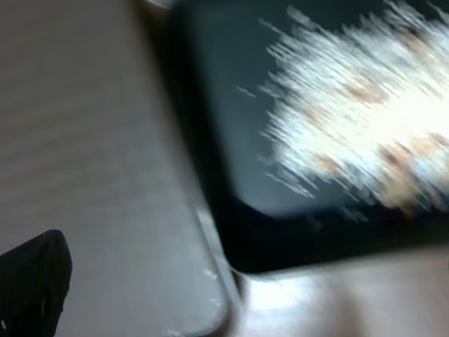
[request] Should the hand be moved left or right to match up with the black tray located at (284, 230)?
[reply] I'm going with right.
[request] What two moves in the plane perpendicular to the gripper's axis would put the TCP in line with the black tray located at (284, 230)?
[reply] You'd move 2.2 centimeters right and 12.2 centimeters down.
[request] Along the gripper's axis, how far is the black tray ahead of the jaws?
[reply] Looks like 15.6 centimeters.
